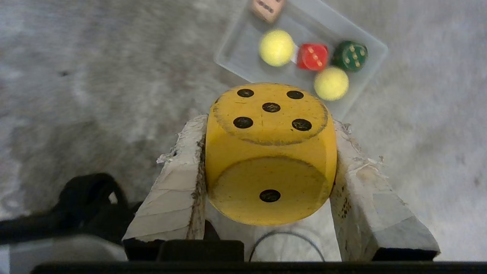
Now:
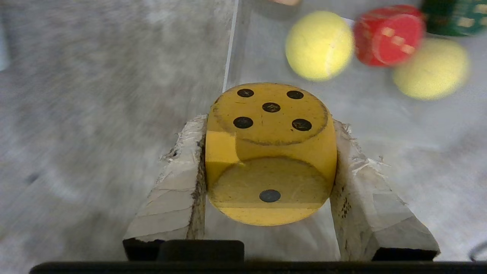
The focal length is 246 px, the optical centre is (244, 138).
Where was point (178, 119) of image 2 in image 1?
[185, 67]
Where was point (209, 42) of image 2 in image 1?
[221, 29]
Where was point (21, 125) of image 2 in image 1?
[88, 34]
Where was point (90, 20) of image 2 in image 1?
out of view
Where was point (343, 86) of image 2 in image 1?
[288, 84]
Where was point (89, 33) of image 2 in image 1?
[160, 0]
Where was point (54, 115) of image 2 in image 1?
[113, 36]
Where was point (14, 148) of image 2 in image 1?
[74, 47]
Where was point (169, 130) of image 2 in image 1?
[177, 73]
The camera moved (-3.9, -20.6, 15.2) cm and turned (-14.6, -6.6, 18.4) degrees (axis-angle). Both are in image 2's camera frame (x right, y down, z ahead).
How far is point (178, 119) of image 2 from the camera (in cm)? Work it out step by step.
Same point in image 1: (185, 67)
Lens distortion: small
Without the rotation = (185, 67) rotated by (14.6, 6.6, -18.4) degrees = (178, 17)
Parallax in y = 17 − 119 = -102 px
Pixels from centre = 17 − 138 = -121 px
Depth = (focal length × move down − pixels from centre × move ahead) ÷ parallax = (246 × (-20.6) − (-121) × 15.2) ÷ (-102) = (-5067.6 − (-1839.2)) ÷ (-102) = -3228.4 ÷ (-102) = 31.7 cm
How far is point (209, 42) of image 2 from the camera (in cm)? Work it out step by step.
Same point in image 1: (221, 29)
Lens distortion: small
Without the rotation = (221, 29) rotated by (14.6, 6.6, -18.4) degrees = (199, -43)
Parallax in y = -43 − 42 = -85 px
Pixels from centre = -43 − 138 = -181 px
Depth = (focal length × move down − pixels from centre × move ahead) ÷ parallax = (246 × (-20.6) − (-181) × 15.2) ÷ (-85) = (-5067.6 − (-2751.2)) ÷ (-85) = -2316.4 ÷ (-85) = 27.3 cm
